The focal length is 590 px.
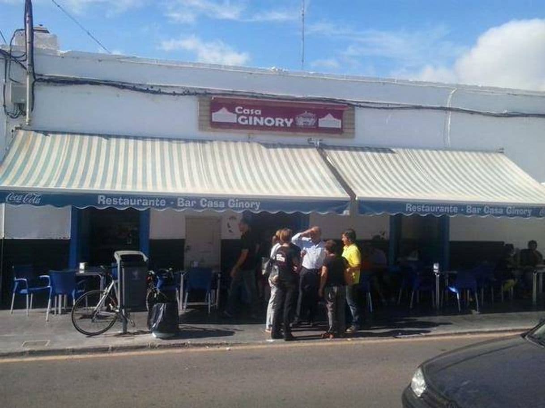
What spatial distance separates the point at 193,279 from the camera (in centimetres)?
1064

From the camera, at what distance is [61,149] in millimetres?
11133

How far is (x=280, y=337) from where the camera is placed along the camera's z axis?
29.3 ft

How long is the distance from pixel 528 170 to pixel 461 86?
273cm

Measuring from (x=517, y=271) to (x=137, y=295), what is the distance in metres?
8.59

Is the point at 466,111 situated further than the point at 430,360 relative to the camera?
Yes

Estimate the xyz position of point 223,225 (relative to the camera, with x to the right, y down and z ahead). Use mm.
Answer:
(-1090, 478, 13078)

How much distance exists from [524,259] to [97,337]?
9.40 m

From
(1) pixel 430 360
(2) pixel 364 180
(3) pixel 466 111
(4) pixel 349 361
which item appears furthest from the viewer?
(3) pixel 466 111

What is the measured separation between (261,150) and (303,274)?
143 inches

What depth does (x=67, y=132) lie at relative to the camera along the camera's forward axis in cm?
1171

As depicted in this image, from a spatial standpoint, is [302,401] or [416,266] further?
[416,266]

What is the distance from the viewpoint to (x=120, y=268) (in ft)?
29.4

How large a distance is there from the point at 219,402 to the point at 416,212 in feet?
20.5

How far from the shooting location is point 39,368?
7094 mm

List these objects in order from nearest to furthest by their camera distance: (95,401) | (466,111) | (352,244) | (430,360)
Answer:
(430,360)
(95,401)
(352,244)
(466,111)

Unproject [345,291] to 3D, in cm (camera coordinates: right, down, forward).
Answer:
(112, 135, 907)

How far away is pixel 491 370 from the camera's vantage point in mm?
3842

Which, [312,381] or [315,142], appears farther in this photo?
[315,142]

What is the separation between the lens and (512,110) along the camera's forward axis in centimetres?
1432

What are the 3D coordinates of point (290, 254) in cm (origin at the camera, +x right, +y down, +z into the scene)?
(27, 77, 886)

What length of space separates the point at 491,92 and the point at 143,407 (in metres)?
11.7

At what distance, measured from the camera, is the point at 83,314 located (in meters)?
9.02
